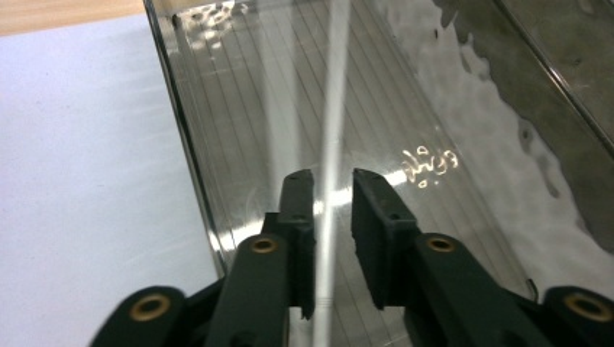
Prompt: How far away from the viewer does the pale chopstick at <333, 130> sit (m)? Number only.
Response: 0.198

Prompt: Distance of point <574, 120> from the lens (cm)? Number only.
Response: 12.9

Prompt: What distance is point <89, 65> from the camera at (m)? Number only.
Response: 0.201

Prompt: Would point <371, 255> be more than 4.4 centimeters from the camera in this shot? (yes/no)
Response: Yes

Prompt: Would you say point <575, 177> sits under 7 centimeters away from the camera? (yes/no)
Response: No

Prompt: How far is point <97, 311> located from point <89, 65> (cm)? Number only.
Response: 15.1

